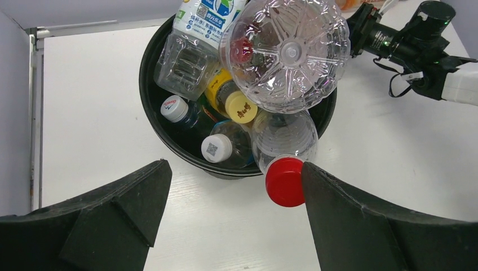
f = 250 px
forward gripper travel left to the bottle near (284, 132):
0.052 metres
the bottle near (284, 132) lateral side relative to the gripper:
right
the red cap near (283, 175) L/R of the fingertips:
right
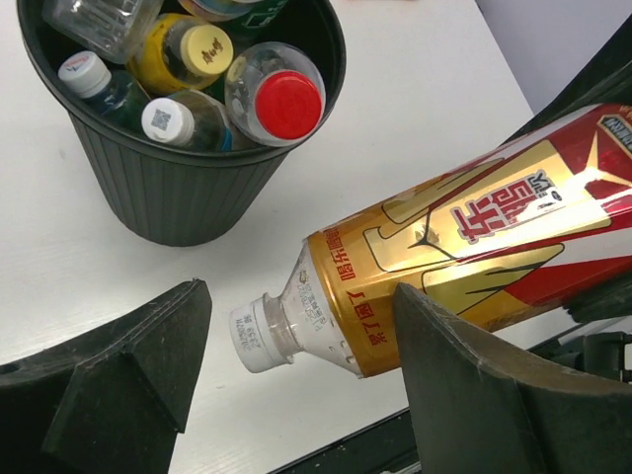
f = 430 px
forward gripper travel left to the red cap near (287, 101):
0.094 metres
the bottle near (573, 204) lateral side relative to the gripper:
right
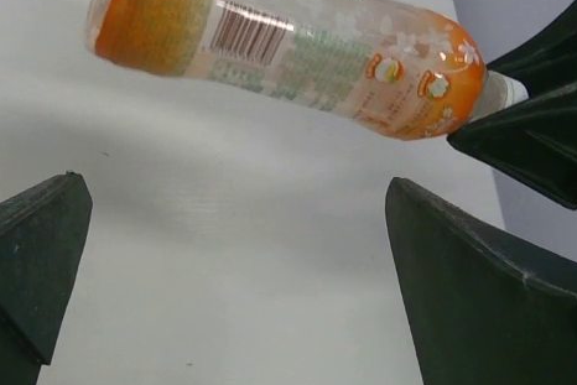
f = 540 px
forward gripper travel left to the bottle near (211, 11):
0.077 metres
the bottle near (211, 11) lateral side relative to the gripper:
left
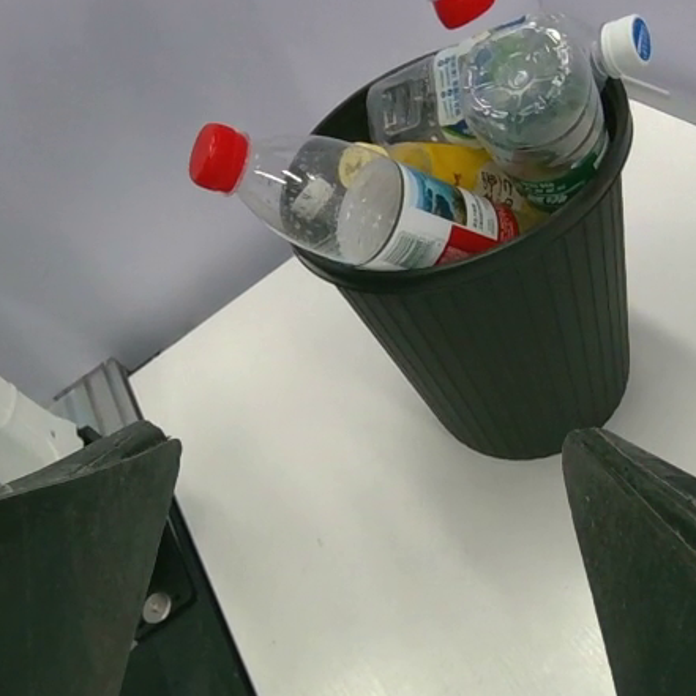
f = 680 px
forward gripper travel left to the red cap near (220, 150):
0.195 metres
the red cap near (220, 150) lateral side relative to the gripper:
left
